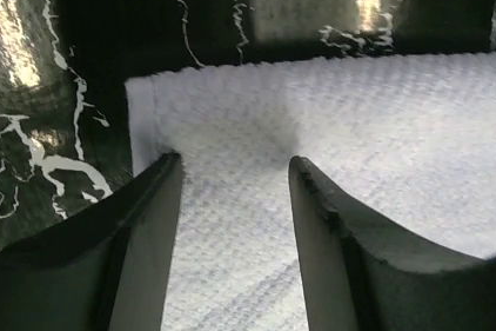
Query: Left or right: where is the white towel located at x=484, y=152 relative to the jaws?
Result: Right
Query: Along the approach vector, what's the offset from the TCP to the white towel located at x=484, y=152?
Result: Approximately 2.0 centimeters
